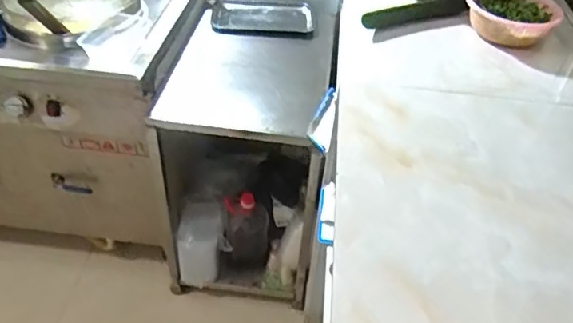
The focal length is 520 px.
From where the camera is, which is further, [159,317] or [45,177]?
[159,317]

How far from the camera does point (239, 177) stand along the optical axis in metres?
1.599

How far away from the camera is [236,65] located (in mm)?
1289

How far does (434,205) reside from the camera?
0.650 metres

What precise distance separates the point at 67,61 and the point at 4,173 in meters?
0.403

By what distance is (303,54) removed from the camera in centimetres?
135.0

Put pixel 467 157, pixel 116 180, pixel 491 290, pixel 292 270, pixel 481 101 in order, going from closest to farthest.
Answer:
1. pixel 491 290
2. pixel 467 157
3. pixel 481 101
4. pixel 116 180
5. pixel 292 270

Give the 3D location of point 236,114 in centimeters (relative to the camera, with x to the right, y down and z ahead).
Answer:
(-11.3, -10.5, 116.5)

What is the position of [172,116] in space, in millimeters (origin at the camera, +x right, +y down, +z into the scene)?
(-253, -100, 1152)

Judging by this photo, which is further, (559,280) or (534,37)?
(534,37)

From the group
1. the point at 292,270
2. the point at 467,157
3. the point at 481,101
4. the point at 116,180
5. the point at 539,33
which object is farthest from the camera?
the point at 292,270

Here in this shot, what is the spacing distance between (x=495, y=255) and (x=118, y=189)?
40.63 inches

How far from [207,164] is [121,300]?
20.46 inches

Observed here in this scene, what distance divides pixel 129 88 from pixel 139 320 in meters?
0.795

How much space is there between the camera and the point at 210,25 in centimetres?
146.1

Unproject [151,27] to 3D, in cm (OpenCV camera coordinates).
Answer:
(-33.1, -32.8, 127.9)

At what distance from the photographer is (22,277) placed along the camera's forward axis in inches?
63.50

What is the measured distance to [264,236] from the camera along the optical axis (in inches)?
58.57

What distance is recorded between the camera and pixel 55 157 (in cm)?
132.1

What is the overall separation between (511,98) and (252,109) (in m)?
0.568

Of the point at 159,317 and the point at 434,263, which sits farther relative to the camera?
the point at 159,317

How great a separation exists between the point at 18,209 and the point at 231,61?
2.408ft

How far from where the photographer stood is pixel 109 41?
120.0cm
